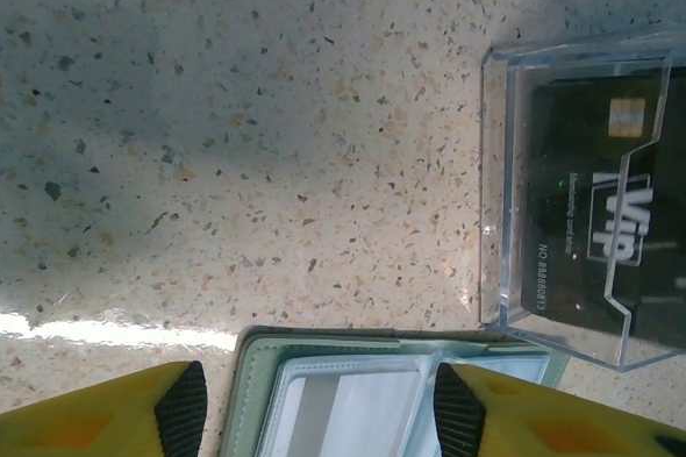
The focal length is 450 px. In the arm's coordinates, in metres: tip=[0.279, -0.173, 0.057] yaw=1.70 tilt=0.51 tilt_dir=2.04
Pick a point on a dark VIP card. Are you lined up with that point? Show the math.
Dark VIP card: pixel (588, 121)
Spot straight below the gripper: (246, 292)
Error right in the picture ≈ 0.107 m
Error up in the picture ≈ 0.047 m
Picture right, in the arm's axes = (cos(yaw), sin(yaw)) = (cos(1.70), sin(1.70)) = (-0.129, 0.992)
Picture up, in the arm's axes = (-sin(yaw), cos(yaw)) = (-0.992, -0.129)
Move = error right * picture right + error up * picture up = 0.107 * (-0.129, 0.992) + 0.047 * (-0.992, -0.129) = (-0.060, 0.100) m
Target = tip + move = (0.279, -0.173) + (-0.060, 0.100) = (0.219, -0.073) m
Distance to move = sqrt((-0.060)^2 + 0.100^2) = 0.117 m
Lined up (within 0.02 m)? 0.117 >= 0.02, so no
